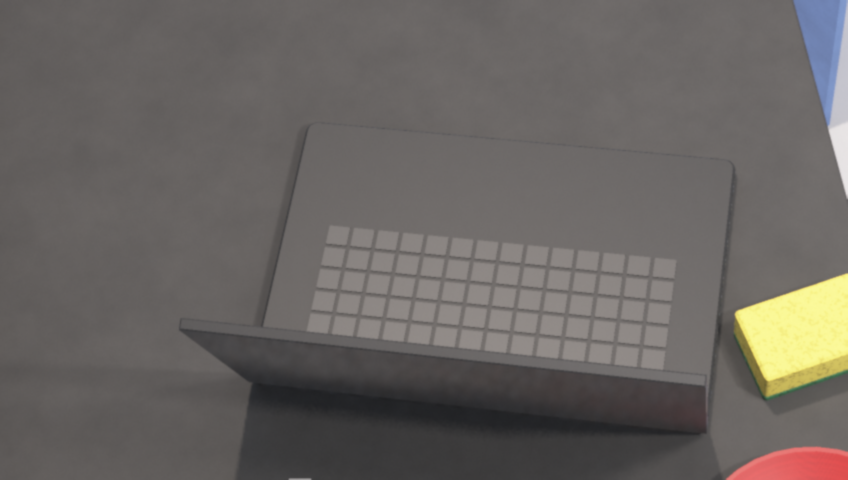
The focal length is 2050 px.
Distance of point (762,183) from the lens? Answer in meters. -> 1.56
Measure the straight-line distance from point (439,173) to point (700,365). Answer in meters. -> 0.25
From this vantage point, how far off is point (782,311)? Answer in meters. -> 1.46
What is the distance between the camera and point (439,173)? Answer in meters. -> 1.57
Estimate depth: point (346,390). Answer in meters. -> 1.48
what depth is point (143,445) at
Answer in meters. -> 1.50
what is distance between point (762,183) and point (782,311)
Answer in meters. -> 0.13
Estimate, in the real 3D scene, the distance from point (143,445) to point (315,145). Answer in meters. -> 0.27
